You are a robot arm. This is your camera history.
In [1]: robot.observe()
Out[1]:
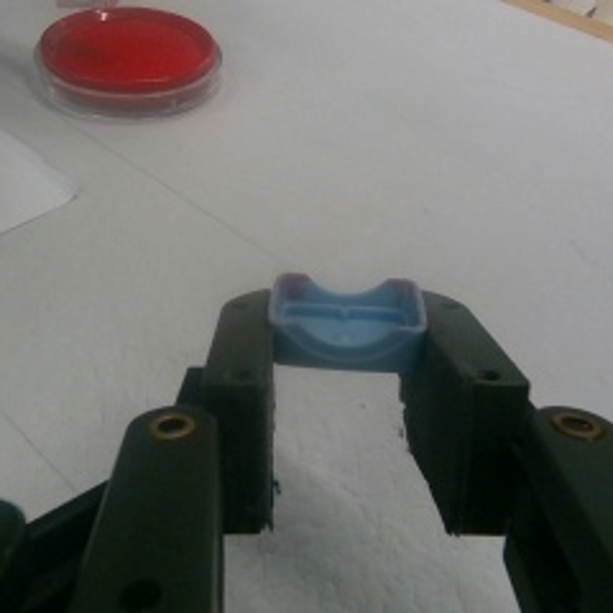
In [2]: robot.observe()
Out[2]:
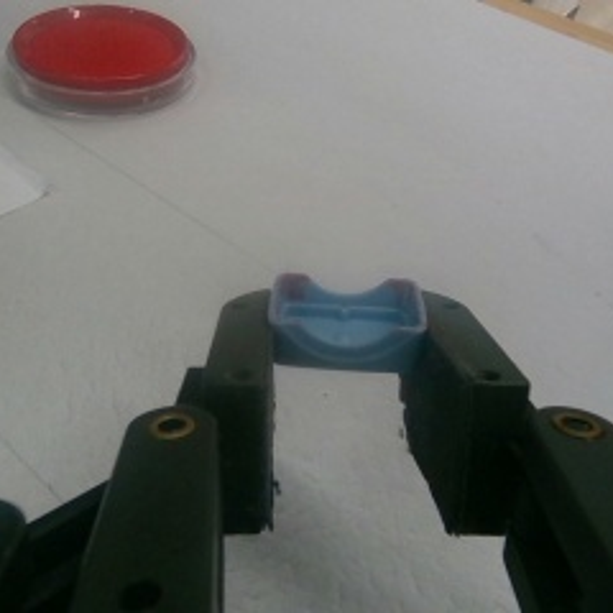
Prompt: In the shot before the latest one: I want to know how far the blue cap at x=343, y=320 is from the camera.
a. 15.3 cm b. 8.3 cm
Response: b. 8.3 cm

